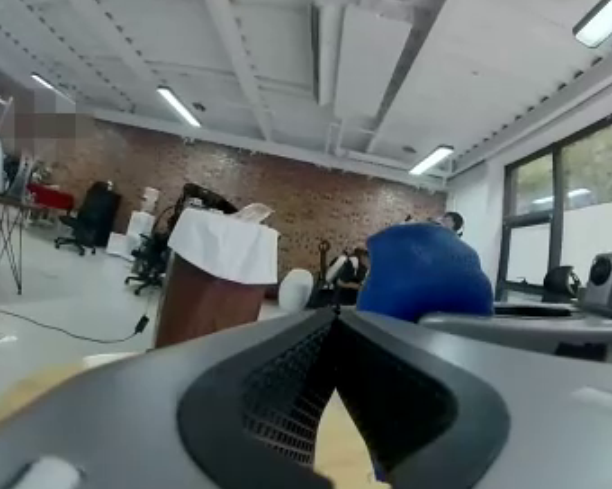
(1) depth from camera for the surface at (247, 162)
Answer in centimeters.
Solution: That's 466.6 cm.
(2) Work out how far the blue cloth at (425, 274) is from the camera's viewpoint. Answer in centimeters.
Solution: Maybe 12.7 cm.
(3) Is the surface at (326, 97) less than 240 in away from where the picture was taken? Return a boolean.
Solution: True
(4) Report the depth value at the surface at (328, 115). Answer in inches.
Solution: Depth: 139.6 in.
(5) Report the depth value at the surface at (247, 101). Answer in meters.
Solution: Its depth is about 3.650 m.
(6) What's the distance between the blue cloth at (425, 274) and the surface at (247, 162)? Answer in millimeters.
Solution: Somewhere around 4899 mm.
